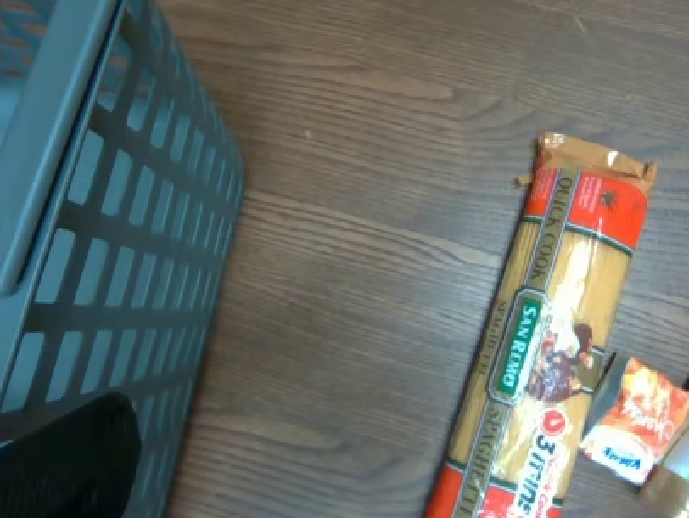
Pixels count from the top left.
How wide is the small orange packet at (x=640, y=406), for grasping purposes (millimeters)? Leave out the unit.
56
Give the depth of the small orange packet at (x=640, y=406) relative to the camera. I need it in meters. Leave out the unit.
0.372
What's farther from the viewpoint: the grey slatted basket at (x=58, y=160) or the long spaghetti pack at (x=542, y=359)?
long spaghetti pack
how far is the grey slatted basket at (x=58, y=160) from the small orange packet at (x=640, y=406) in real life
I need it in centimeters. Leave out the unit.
36.0
